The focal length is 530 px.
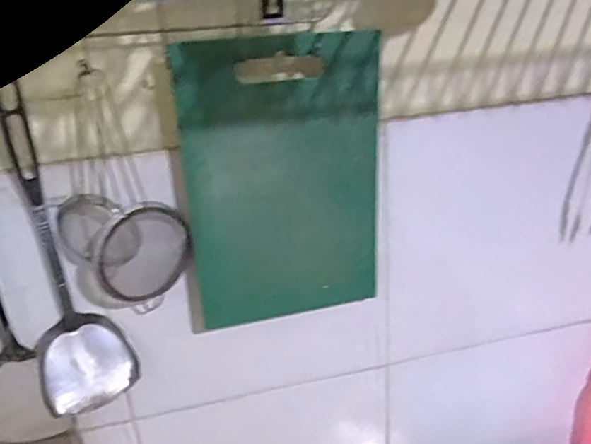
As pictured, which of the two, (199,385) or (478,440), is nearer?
(199,385)

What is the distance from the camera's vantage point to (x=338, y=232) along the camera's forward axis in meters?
0.540

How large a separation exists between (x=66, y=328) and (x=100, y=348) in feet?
0.130

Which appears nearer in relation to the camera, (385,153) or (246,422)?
(385,153)

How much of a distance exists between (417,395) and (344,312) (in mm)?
295

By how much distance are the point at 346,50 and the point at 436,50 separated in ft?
0.357

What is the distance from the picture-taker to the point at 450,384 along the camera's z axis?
2.729ft

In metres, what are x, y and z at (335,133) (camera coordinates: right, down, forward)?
(0.038, -0.084, 0.508)

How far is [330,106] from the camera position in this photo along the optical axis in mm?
496

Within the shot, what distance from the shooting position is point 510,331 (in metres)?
0.699

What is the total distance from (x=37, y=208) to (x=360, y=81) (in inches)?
12.43

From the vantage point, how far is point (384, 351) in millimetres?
634

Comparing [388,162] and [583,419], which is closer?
[388,162]

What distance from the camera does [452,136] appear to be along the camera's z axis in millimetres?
572

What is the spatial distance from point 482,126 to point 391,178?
0.115 metres

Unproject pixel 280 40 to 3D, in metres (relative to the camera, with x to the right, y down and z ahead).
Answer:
(-0.013, -0.155, 0.454)

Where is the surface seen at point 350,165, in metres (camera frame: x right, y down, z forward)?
(0.054, -0.056, 0.524)

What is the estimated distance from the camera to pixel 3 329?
508 mm

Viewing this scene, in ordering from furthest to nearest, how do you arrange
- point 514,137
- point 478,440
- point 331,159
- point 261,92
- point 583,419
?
point 478,440 → point 583,419 → point 514,137 → point 331,159 → point 261,92

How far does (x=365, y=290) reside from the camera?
22.52 inches

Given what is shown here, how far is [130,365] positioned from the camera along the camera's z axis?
54.0 centimetres

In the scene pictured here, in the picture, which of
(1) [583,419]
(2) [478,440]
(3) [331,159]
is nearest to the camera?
(3) [331,159]

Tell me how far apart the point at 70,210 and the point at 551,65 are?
1.685 feet
